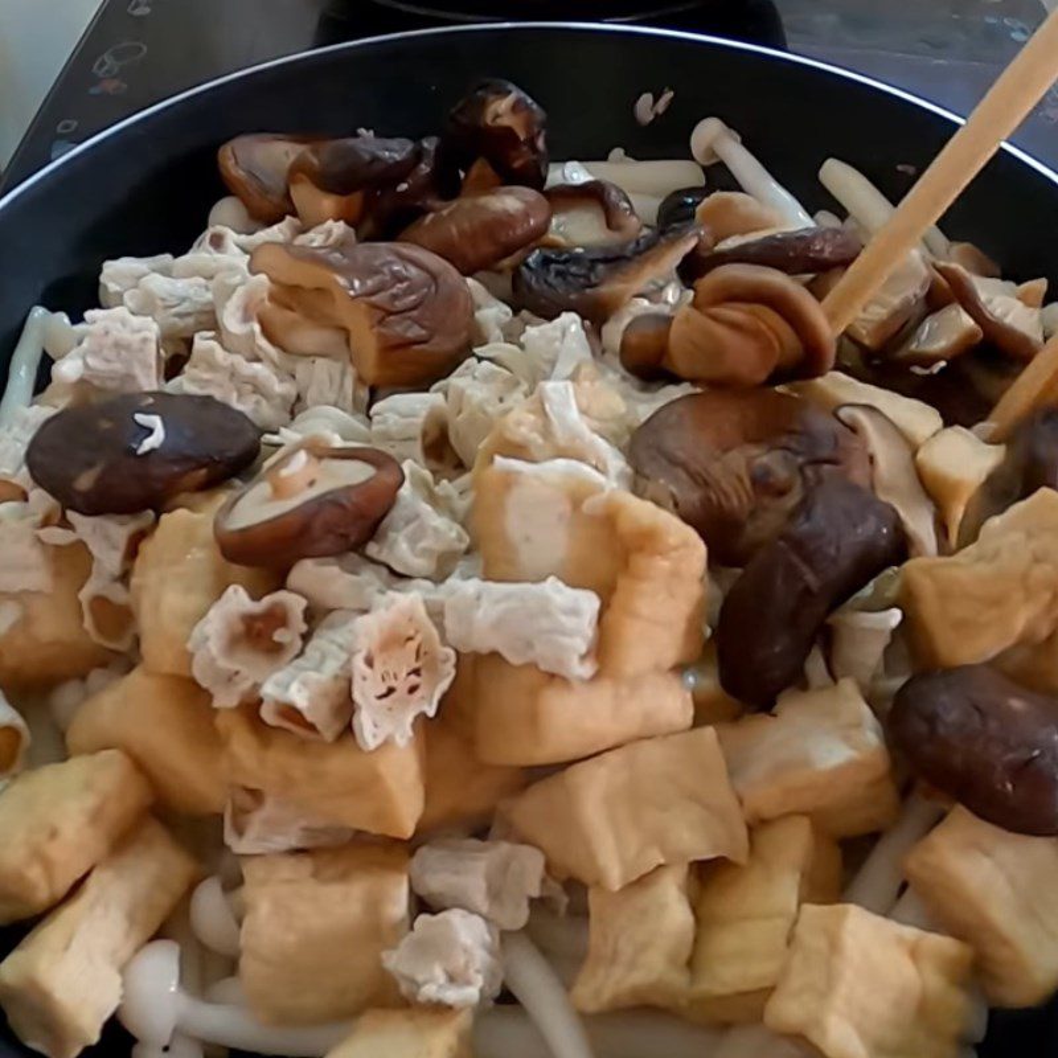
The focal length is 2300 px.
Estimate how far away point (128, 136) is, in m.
0.531
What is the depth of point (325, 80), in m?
0.555
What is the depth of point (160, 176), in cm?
53.9
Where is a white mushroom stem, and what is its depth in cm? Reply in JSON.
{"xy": [746, 169], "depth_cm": 54.9}
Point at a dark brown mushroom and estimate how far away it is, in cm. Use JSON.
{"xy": [739, 463], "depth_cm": 43.3}
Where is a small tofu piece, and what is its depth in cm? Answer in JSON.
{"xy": [634, 810], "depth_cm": 40.0}
